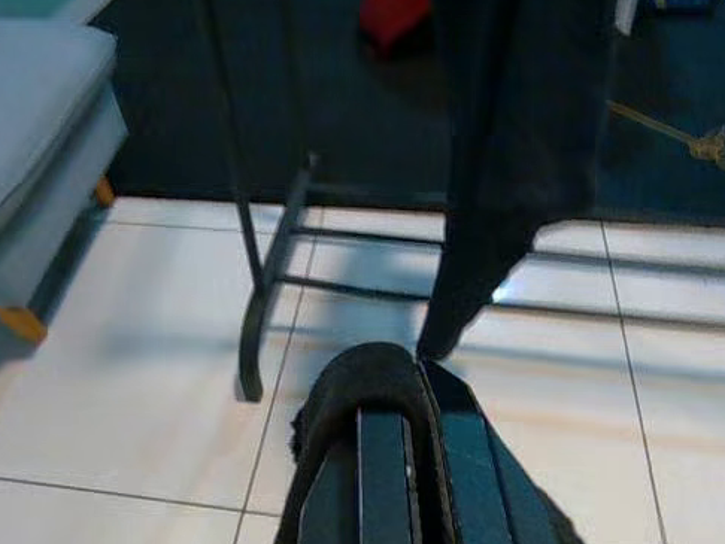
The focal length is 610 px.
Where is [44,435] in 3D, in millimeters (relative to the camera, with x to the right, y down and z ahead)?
(-511, 263, 947)

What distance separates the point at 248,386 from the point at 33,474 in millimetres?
352

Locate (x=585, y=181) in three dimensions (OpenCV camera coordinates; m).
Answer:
(0.203, -0.083, 0.555)

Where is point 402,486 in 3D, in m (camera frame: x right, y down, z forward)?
(0.005, 0.025, 0.069)

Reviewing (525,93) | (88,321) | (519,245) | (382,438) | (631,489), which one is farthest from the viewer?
(88,321)

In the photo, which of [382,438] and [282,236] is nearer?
[382,438]

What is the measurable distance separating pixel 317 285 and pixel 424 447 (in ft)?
3.02

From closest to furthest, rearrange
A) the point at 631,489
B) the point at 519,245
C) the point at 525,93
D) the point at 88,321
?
1. the point at 525,93
2. the point at 519,245
3. the point at 631,489
4. the point at 88,321

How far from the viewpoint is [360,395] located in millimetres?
76

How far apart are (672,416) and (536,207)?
558 mm

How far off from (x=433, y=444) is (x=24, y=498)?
1.01m

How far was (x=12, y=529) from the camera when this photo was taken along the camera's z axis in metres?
0.85

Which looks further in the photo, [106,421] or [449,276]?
[106,421]

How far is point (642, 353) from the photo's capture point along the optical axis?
100.9 centimetres

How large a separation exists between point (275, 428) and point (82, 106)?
61.5 centimetres

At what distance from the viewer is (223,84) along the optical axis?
668mm

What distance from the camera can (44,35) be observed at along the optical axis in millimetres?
1057

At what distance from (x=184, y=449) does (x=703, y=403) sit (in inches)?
32.17

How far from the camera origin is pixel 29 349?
1.06 m

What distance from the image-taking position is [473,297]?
0.73 meters

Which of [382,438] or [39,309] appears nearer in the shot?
[382,438]

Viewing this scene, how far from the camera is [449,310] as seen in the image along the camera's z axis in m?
0.76

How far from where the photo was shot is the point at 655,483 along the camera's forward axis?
2.835 ft
